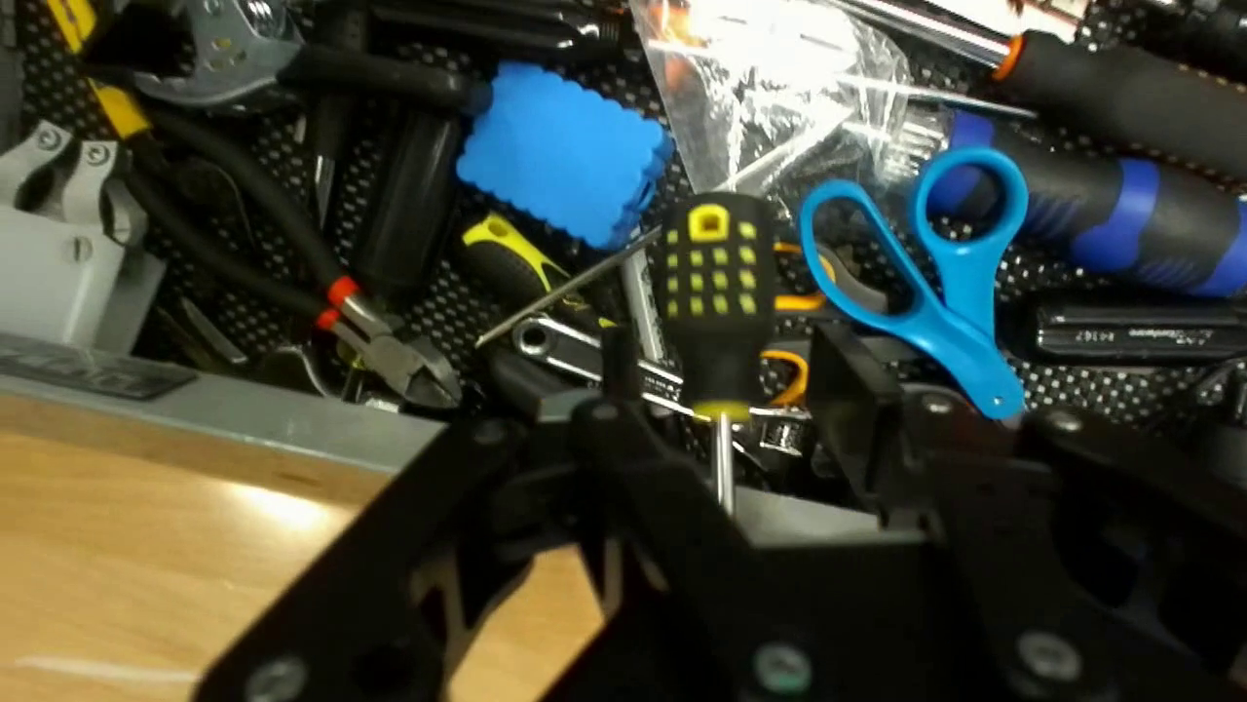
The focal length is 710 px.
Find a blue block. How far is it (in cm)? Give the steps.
Location: (565, 151)
Opposite edges: (533, 217), (595, 92)
Apparent size = sqrt((595 - 533)**2 + (217 - 92)**2) = 140 px
Real size ~ 4.7 cm
Depth = focal length * real size / apparent size = 710 * 4.7 / 140 = 23.8 cm
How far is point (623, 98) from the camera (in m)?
0.255
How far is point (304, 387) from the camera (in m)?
0.286
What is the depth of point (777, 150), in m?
0.253
